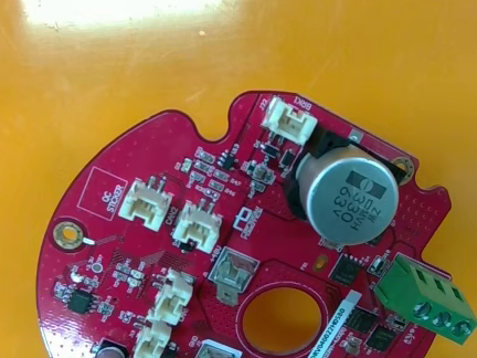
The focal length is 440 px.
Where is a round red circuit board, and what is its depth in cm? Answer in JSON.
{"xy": [122, 271], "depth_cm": 10.0}
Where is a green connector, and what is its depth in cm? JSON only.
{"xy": [396, 293], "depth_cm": 9.6}
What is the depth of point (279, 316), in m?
0.11
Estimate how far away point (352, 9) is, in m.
0.10
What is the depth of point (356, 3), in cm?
10.4
